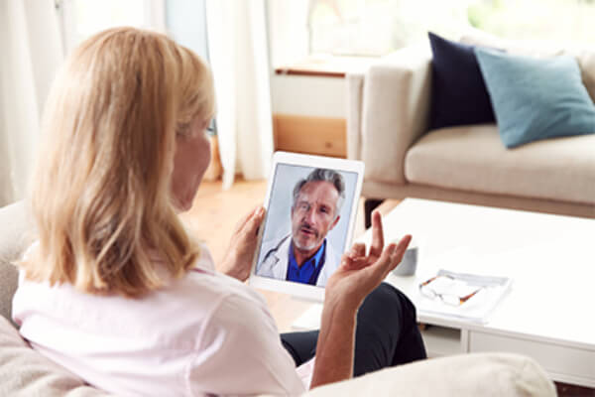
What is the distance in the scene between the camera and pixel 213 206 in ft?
11.9

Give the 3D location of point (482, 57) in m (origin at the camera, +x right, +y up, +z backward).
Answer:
(0.74, 0.57, -3.12)

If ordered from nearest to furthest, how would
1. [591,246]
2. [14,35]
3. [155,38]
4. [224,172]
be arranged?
[155,38] < [591,246] < [14,35] < [224,172]

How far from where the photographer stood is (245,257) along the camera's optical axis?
1.47 m

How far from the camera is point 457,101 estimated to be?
3201 millimetres

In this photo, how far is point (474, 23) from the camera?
4.25 metres

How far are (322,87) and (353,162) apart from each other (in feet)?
9.26

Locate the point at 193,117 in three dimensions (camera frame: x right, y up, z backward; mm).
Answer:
(-121, 95, -907)

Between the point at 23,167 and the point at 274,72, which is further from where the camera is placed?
the point at 274,72

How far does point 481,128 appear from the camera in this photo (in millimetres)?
3168

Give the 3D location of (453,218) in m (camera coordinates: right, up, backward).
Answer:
(0.48, -0.06, -2.40)

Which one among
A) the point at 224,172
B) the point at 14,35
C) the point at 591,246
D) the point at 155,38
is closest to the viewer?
the point at 155,38

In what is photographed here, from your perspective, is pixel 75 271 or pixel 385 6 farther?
pixel 385 6

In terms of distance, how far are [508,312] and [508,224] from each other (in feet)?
1.99

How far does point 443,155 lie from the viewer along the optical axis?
118 inches

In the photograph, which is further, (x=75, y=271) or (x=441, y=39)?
(x=441, y=39)

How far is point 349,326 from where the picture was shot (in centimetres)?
109

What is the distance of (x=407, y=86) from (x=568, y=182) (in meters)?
0.71

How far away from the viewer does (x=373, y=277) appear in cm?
112

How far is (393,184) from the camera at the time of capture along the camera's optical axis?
318 cm

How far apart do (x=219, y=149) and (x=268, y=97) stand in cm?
37

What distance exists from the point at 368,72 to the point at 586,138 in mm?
877

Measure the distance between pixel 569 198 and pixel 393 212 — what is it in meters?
0.78
